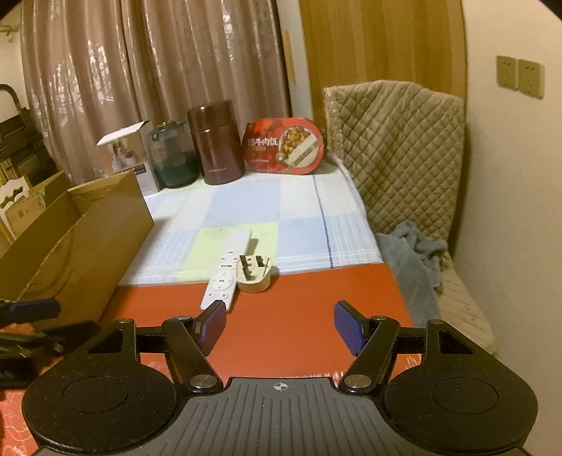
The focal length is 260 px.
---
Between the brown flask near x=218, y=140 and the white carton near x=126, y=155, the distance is 24.6 cm.
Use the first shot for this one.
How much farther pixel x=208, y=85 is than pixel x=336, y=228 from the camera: 82.5 cm.
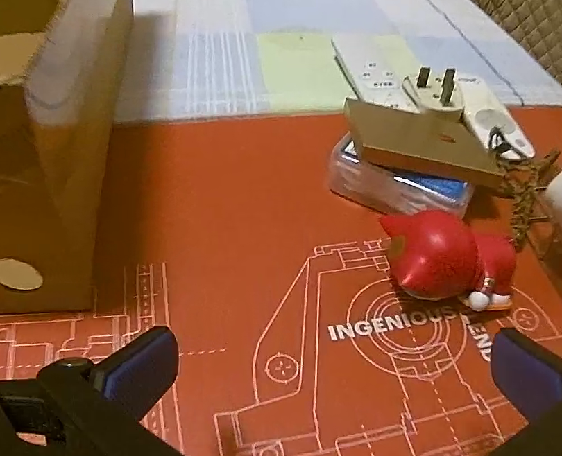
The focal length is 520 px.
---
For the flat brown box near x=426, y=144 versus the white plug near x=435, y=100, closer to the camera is the flat brown box.
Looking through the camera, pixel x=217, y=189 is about 31.4 cm away.
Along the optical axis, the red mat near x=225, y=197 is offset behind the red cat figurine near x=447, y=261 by 7.5 cm.
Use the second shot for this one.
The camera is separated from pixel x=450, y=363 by 23.4 cm.
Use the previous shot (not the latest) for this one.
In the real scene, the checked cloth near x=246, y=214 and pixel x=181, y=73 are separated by 130.1 cm, point to point.
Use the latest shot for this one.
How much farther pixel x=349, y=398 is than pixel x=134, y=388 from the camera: 10.8 cm.
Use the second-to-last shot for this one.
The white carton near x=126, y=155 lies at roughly 55.5 cm from the camera.
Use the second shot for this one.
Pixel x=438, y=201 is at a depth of 28.1 cm.
